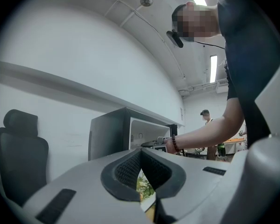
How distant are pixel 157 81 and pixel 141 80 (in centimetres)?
58.7

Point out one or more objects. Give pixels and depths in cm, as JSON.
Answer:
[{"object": "fridge", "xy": [110, 135], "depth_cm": 18.0}]

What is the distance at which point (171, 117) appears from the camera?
168.6cm

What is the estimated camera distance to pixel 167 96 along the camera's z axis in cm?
171.5

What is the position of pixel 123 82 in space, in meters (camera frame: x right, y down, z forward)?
(-0.192, -0.336, 0.762)

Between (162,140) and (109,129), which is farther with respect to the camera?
(162,140)

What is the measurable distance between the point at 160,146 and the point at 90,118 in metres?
0.620

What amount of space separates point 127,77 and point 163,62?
1.571m

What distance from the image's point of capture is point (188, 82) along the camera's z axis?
2.476 metres

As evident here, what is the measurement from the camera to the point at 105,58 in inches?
24.41

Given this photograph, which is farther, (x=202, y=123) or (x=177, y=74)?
(x=202, y=123)

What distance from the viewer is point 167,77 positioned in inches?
79.13

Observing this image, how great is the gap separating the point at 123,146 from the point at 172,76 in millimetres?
2689

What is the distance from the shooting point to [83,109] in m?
0.528

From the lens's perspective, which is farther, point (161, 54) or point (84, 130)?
point (161, 54)

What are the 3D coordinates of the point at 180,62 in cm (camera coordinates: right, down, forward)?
(123.7, -155.5, 176.0)

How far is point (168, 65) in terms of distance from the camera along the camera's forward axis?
1795 mm

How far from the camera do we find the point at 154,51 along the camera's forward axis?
4.700 feet
